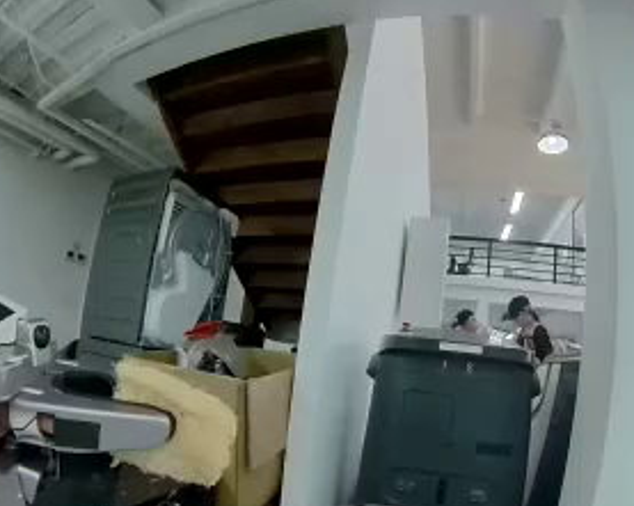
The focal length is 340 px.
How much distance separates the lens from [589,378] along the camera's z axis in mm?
680

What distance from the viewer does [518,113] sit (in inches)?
188.54

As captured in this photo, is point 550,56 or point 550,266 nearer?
point 550,56

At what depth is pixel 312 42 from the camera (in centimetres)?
184.6

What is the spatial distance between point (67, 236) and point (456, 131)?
5.534 meters

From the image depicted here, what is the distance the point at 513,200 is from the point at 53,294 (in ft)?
21.760

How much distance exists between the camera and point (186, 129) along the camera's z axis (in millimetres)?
2398

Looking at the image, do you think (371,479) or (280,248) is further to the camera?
(280,248)

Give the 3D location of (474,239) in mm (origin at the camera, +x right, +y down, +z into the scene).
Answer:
(2853, -344, 6013)

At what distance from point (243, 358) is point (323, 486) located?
605 millimetres

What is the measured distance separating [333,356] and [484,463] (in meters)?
0.603

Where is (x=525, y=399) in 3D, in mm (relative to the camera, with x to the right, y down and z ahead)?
(650, 432, 885)

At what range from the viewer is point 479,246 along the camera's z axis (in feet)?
19.768

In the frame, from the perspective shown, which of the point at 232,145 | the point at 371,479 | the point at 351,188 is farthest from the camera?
the point at 232,145

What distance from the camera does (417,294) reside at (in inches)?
82.76

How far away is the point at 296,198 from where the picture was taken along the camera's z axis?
2.433m

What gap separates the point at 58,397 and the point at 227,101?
235.1 centimetres

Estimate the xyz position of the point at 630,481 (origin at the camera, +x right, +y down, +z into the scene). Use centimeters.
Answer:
(67.5, 45.3, 44.8)

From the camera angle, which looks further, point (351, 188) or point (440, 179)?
point (440, 179)

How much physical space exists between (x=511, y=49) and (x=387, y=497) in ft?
16.163

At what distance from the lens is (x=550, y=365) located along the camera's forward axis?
47.43 inches

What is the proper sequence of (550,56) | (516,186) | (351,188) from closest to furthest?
(351,188)
(550,56)
(516,186)

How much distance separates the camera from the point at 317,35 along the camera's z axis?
1.786 metres
